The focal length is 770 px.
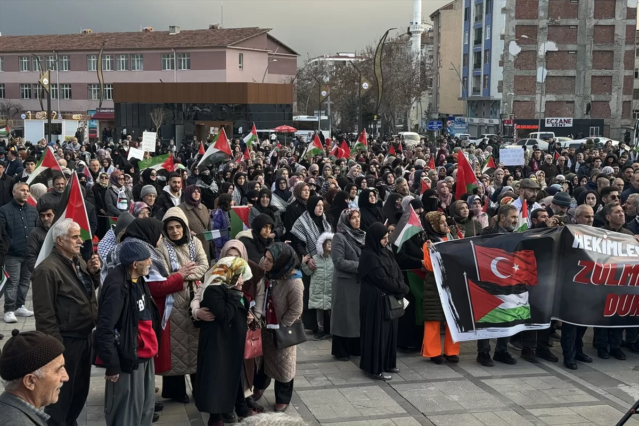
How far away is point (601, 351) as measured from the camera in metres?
8.66

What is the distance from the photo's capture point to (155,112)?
191ft

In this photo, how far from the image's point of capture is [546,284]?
323 inches

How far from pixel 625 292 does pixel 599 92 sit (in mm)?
59215

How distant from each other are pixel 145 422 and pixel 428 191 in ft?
20.0

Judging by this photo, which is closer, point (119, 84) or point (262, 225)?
point (262, 225)

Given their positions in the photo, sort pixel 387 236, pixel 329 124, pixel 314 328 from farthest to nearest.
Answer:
pixel 329 124, pixel 314 328, pixel 387 236

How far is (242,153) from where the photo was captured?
947 inches

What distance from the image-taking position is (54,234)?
568 cm

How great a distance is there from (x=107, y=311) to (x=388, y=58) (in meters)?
69.0

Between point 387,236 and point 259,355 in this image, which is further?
point 387,236

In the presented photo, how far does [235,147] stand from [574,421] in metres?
21.7

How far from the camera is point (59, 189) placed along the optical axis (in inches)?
431

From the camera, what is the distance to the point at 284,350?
6.71 meters

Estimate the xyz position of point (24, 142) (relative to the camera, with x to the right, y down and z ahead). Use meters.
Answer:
(-11.88, -2.84, 30.88)

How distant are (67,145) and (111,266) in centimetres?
2482

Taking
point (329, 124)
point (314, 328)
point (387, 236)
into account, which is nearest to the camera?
point (387, 236)

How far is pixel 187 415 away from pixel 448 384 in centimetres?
263

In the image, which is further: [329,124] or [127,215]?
[329,124]

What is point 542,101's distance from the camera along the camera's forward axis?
207ft

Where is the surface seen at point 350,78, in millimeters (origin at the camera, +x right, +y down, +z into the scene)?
(2974, -13110, 74375)

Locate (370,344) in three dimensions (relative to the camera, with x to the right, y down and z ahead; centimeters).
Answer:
(51, 133, 775)

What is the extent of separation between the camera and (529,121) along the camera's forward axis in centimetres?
6266
